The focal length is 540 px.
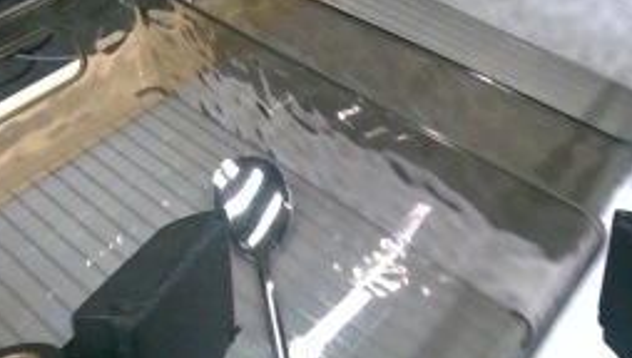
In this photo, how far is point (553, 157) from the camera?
211 mm

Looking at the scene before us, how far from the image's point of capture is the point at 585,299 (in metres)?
0.24

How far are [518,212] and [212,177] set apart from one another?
0.519 ft

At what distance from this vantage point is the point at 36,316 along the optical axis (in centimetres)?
24.1

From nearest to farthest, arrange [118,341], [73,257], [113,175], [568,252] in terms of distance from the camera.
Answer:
[118,341]
[568,252]
[73,257]
[113,175]

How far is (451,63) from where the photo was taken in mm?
223

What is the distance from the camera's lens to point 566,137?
0.20m

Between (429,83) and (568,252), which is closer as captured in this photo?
(568,252)

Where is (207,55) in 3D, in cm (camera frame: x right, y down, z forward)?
(-5.2, -6.0, 27.5)

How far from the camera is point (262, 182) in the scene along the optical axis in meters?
0.25

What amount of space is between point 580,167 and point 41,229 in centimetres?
24.6

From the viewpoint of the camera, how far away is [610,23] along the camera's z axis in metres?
0.31

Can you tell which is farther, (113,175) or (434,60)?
(113,175)

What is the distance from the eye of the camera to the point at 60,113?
294mm

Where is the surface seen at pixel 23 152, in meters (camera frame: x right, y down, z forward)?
(-0.145, -0.013, 0.285)

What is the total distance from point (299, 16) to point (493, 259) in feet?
0.48

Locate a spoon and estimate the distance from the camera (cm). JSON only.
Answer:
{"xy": [264, 272], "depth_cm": 24.7}

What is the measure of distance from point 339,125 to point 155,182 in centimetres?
10.7
